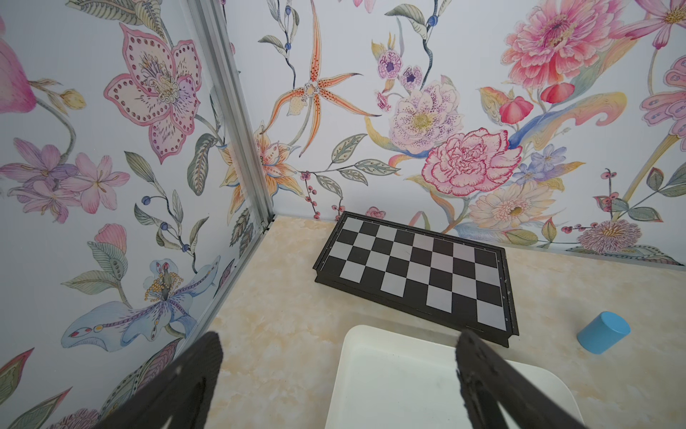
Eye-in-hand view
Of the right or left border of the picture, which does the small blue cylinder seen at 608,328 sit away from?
Left

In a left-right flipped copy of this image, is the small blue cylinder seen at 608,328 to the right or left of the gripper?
Left

